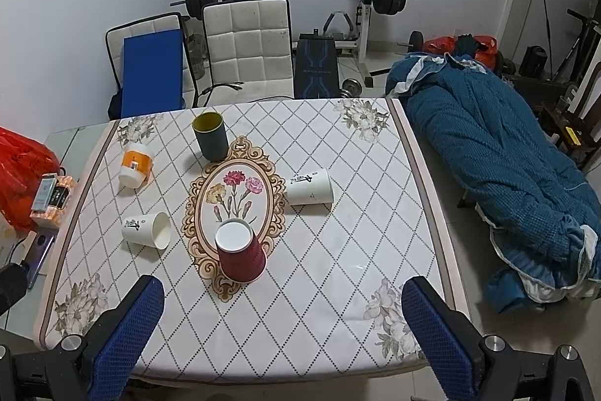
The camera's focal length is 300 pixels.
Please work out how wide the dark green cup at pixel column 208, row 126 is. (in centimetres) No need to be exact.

about 7 cm

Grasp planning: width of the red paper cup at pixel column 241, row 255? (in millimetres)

about 72 mm

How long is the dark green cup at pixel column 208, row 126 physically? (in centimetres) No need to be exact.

about 12 cm

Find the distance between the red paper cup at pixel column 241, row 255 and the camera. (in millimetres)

about 474 mm

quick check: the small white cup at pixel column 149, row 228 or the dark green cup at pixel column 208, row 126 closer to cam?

the small white cup

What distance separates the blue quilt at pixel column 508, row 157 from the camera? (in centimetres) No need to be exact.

about 111 cm

